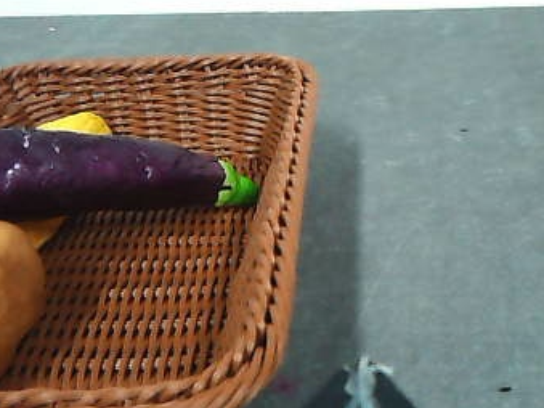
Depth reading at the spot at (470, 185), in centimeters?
41.3 centimetres

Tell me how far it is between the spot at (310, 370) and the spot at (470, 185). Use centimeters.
17.3 centimetres

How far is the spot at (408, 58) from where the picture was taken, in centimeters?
59.6 centimetres

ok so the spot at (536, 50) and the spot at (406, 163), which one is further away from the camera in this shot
the spot at (536, 50)

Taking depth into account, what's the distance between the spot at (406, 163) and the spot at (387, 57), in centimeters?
18.8 centimetres

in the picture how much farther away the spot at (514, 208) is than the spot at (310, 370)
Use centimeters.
9.0 centimetres

